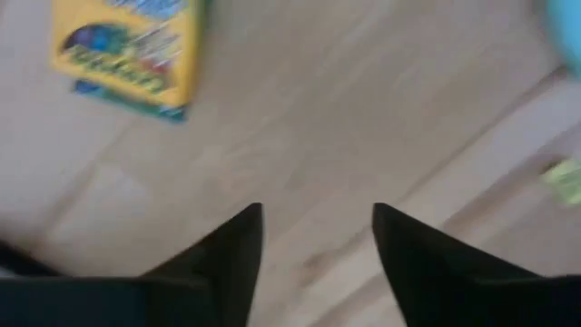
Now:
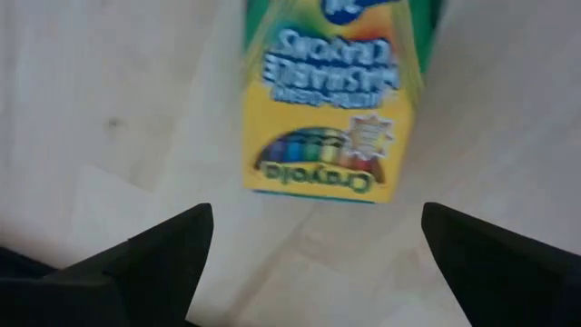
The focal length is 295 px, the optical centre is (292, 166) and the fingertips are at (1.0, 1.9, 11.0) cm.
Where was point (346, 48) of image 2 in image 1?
out of view
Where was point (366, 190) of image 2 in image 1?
[160, 91]
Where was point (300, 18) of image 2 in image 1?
out of view
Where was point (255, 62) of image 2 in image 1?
out of view
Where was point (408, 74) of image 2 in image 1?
out of view
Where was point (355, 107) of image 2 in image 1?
[150, 15]
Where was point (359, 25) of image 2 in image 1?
out of view
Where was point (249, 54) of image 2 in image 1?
out of view
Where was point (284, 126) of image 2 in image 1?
[88, 17]
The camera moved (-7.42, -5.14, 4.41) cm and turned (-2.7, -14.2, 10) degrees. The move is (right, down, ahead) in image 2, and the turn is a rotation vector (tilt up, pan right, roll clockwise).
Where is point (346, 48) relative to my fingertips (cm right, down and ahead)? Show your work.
Same point in image 1: out of view, so can't triangulate
Estimated depth ≈ 10.7 cm
Right of the camera = (x - centre x) × depth / focal length = (346 - 292) × 10.7 / 295 = 2.0 cm
Down from the camera = (y - centre y) × depth / focal length = (48 - 166) × 10.7 / 295 = -4.3 cm
Offset = (right, down, depth) - fingertips = (2.0, -4.3, 10.7) - (1.0, 1.9, 11.0) = (1.0, -6.2, -0.3) cm
Between the fingers? no
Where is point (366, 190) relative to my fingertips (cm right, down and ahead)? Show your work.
Same point in image 1: (160, 91)
Lens distortion: small
Without the rotation = (160, 91) rotated by (2.7, 14.2, -10) degrees = (228, 99)
Disparity in x = 228 - 366 = -138 px
Pixels from centre = 228 - 292 = -64 px
Depth = (focal length × move right - pixels from centre × move ahead) / disparity = (295 × (-7.42) - (-64) × 4.41) / (-138) = (-2188.9 - (-282.24)) / (-138) = -1906.66 / (-138) = 13.8 cm
Right of the camera = (x - centre x) × depth / focal length = (366 - 292) × 13.8 / 295 = 3.5 cm
Down from the camera = (y - centre y) × depth / focal length = (190 - 166) × 13.8 / 295 = 1.1 cm
Offset = (right, down, depth) - fingertips = (3.5, 1.1, 13.8) - (1.0, 1.9, 11.0) = (2.5, -0.8, 2.8) cm
Between the fingers? no
